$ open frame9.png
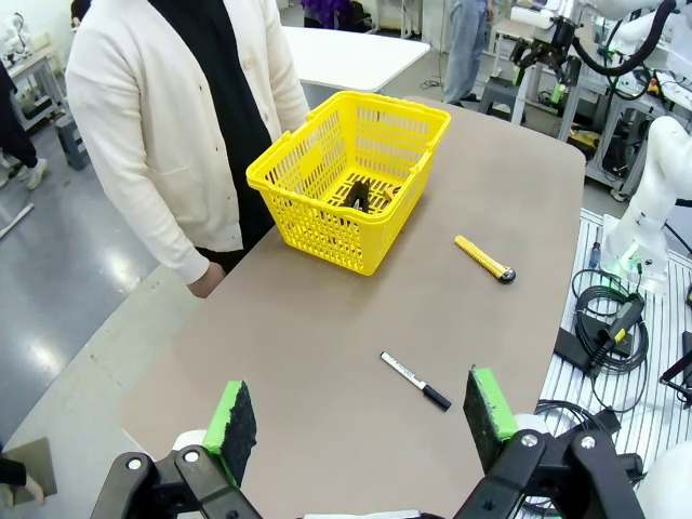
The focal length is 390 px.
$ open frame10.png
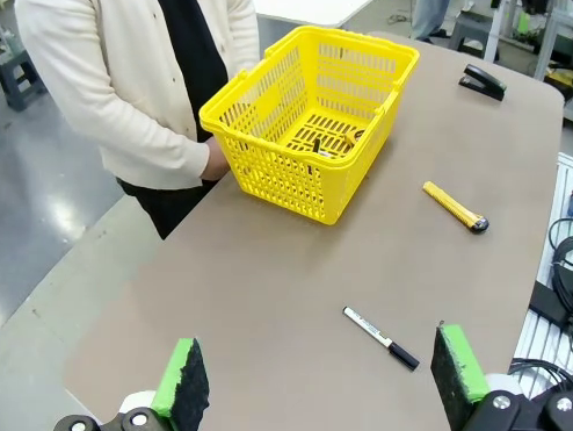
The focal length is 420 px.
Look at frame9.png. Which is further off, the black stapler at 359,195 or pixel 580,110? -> Pixel 580,110
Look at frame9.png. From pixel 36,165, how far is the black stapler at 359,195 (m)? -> ~3.30 m
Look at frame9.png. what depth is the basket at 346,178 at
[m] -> ~0.89 m
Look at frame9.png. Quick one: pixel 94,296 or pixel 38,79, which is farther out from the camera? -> Pixel 38,79
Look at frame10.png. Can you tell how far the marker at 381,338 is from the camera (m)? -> ~0.58 m
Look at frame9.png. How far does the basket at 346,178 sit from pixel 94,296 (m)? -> ~1.72 m
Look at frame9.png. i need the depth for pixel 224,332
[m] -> ~0.65 m
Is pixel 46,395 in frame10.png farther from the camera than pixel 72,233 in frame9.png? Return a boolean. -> False
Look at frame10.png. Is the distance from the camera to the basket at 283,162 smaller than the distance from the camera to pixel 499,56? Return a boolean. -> True
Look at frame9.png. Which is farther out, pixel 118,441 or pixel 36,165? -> Pixel 36,165
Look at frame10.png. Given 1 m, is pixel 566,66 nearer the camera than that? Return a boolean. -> False
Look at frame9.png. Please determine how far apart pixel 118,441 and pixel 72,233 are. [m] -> ~1.53 m
